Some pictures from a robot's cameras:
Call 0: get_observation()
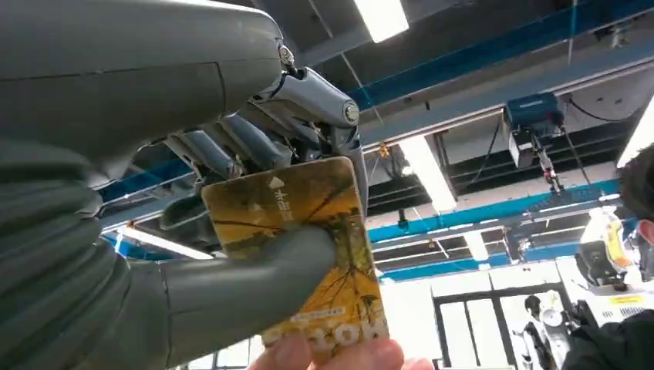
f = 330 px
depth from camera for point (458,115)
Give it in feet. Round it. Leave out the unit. 9
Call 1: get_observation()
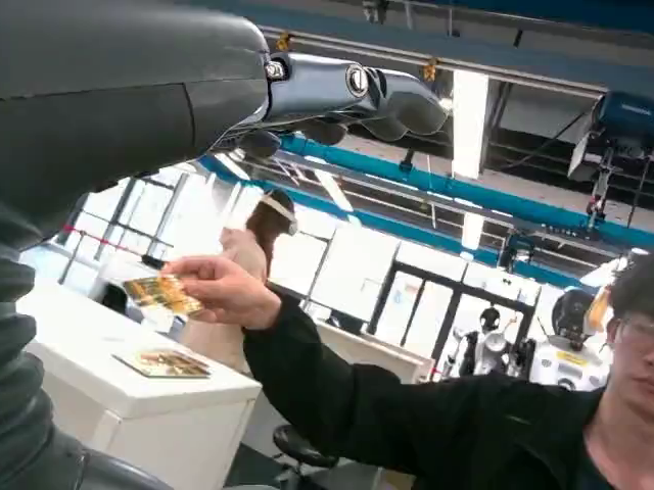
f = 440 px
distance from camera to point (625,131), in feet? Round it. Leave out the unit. 6
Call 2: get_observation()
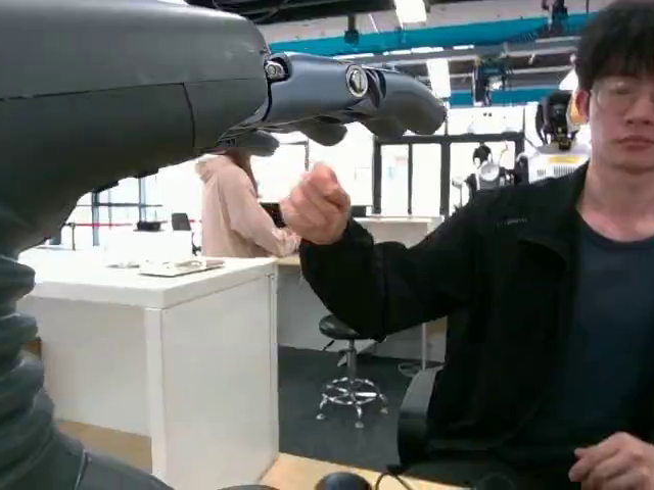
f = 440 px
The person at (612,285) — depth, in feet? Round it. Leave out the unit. 2
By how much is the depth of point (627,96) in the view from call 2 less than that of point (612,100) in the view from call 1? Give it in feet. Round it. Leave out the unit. 5
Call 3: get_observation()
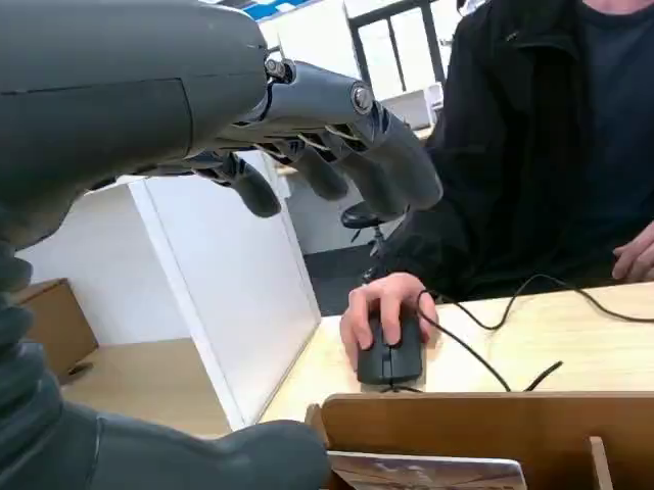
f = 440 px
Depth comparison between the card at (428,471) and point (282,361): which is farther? point (282,361)
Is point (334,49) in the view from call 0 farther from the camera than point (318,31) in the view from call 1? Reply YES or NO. NO.
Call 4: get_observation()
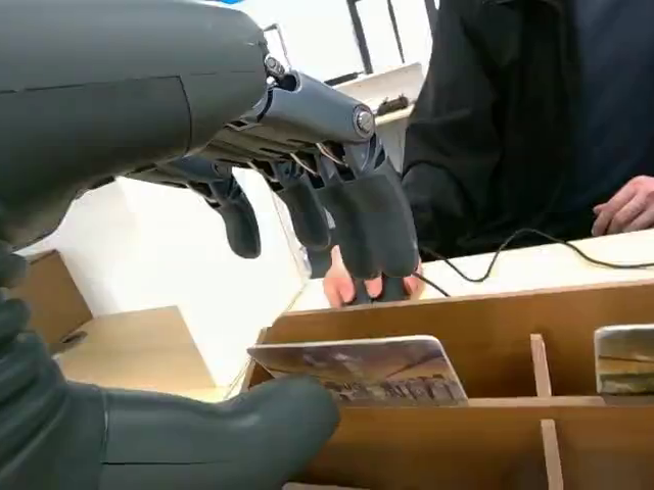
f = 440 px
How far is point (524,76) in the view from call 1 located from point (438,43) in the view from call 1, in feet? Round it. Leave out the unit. 2
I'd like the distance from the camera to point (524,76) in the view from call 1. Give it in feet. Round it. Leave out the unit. 8
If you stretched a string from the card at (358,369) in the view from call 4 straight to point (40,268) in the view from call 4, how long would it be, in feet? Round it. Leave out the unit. 2
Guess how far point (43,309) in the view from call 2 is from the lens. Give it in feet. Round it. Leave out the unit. 2
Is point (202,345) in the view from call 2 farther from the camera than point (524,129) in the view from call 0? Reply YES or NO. NO.
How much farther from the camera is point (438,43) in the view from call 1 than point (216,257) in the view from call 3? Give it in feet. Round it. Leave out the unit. 8
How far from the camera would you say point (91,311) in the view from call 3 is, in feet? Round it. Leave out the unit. 2
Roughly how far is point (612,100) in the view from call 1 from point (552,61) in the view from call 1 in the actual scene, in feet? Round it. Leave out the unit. 2
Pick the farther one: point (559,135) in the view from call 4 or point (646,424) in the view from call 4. point (559,135) in the view from call 4
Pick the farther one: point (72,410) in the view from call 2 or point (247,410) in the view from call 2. point (72,410) in the view from call 2
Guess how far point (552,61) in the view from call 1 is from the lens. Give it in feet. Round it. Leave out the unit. 8
